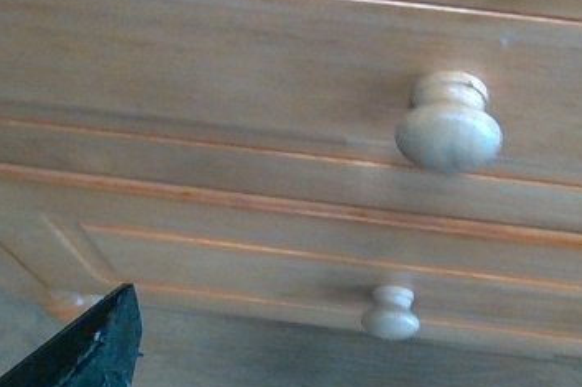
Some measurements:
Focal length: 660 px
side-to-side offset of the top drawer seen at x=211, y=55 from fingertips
4 centimeters left
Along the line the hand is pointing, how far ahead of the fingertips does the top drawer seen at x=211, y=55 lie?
8 centimeters
